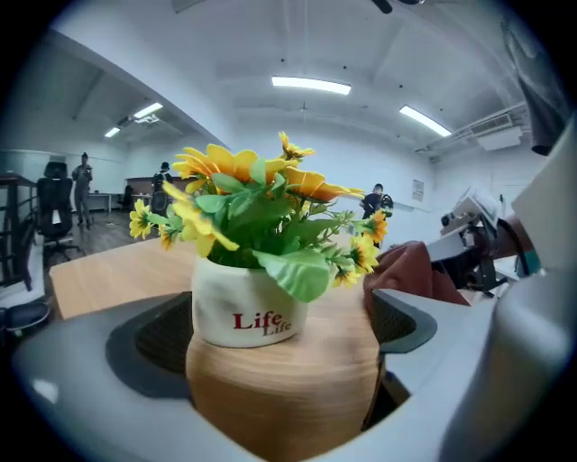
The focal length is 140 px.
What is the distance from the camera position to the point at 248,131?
3022mm

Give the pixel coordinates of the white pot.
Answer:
[245,305]

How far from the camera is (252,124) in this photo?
2975mm

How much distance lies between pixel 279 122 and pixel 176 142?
11.138 ft

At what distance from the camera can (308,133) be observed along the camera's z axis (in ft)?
9.578

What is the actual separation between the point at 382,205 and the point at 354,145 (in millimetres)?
1745

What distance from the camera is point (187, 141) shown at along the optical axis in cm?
318.7

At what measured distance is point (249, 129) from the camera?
9.879ft

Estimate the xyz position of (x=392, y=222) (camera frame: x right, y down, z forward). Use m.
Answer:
(2.748, -0.150, 3.078)

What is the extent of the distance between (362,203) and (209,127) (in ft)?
11.243

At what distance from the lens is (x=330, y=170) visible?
3049 mm

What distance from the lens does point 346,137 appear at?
2836 mm

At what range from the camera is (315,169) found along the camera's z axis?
121.10 inches

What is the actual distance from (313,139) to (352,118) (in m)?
1.061

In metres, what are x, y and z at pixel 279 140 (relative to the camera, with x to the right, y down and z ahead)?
(-0.212, -2.174, 3.016)
